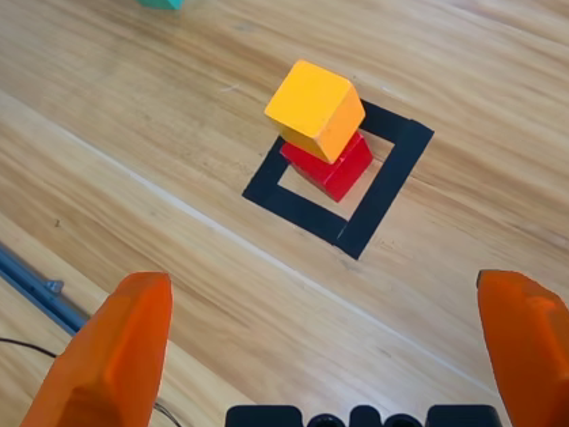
- If I'm looking through this camera, how far away is the point at (69, 308)?
- It's about 42.0 cm away.
- From the camera, how far is the point at (31, 0)?
- Looks like 53.2 cm.
- Does the point at (507, 267) lie farther from the camera than the point at (200, 343)?
- no
- The point at (448, 267) — depth?
- Estimated at 33.6 cm.
- From where this photo was taken, how far away is the point at (313, 382)?
- About 34.5 cm from the camera.
- Estimate how far from the lens the point at (490, 321) is.
- About 13.3 cm.
